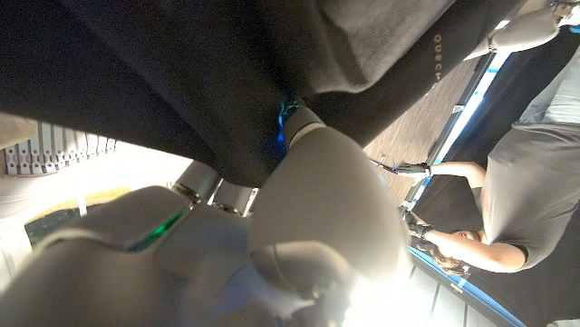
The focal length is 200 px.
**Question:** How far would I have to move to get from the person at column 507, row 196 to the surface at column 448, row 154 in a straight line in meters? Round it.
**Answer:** approx. 0.9m

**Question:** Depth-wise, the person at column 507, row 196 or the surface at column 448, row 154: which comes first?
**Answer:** the person at column 507, row 196

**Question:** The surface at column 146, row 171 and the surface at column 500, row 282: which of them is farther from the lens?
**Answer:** the surface at column 500, row 282

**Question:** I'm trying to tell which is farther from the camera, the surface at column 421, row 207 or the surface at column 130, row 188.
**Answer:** the surface at column 421, row 207

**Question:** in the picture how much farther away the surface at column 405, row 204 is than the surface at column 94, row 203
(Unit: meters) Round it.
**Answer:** approx. 1.6m

